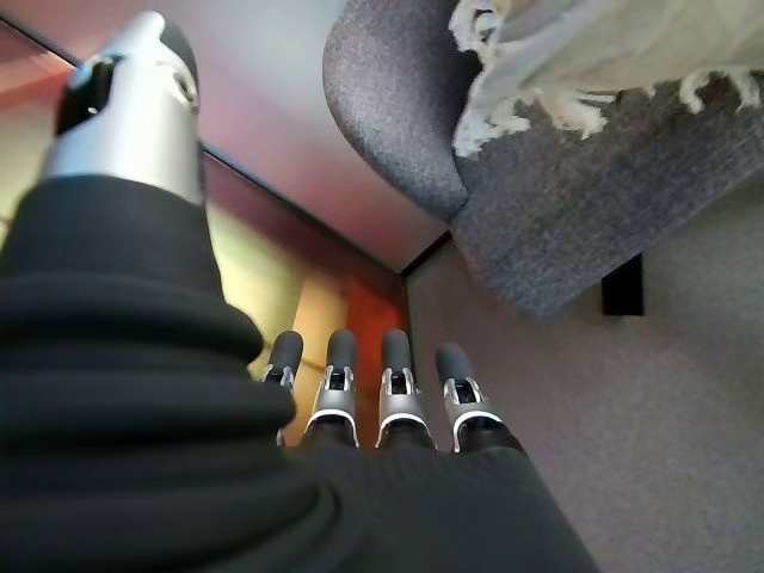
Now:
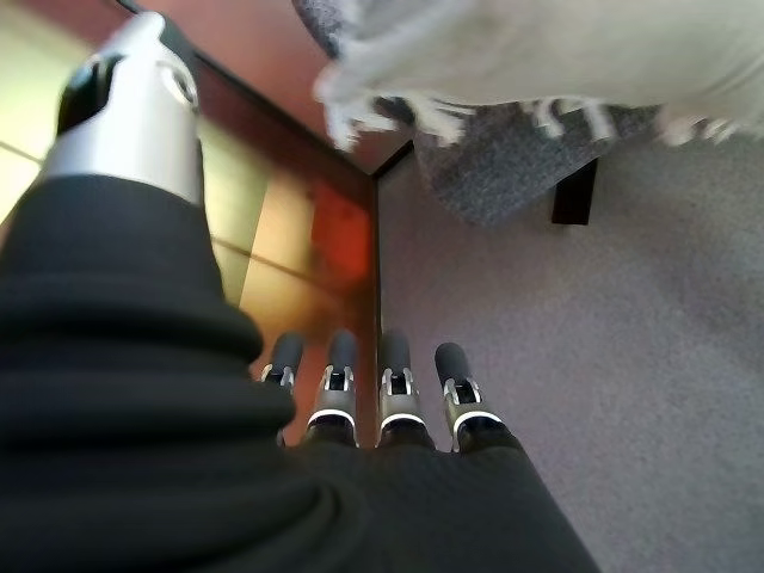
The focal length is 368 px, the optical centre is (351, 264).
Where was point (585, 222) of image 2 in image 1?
[640, 313]
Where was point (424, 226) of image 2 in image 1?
[461, 321]
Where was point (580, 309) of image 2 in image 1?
[659, 410]
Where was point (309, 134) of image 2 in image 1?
[342, 238]
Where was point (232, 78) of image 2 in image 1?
[273, 193]
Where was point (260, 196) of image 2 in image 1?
[297, 295]
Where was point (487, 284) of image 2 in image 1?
[542, 383]
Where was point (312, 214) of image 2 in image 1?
[345, 310]
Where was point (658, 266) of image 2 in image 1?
[736, 358]
